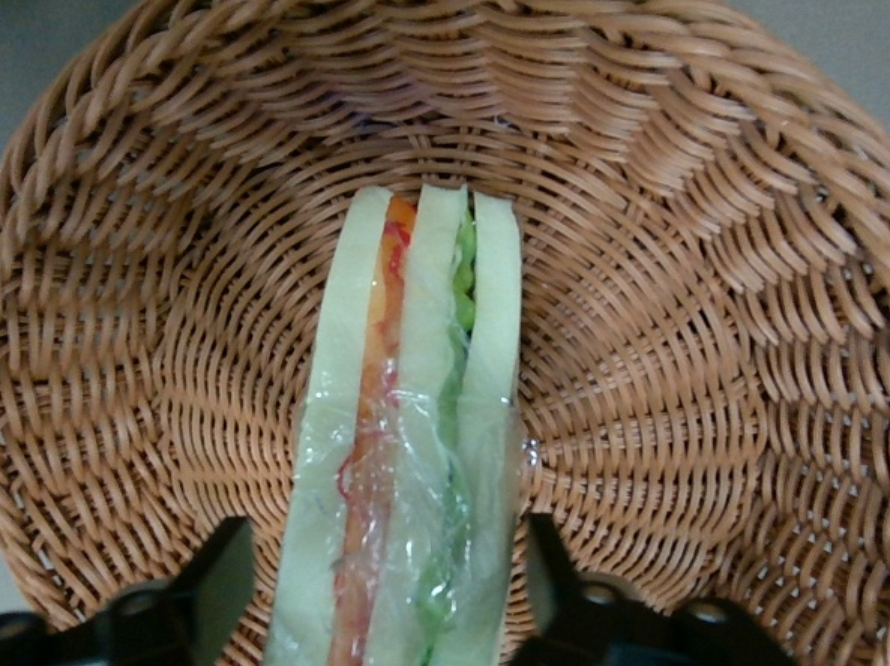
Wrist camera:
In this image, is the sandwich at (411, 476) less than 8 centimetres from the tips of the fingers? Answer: Yes
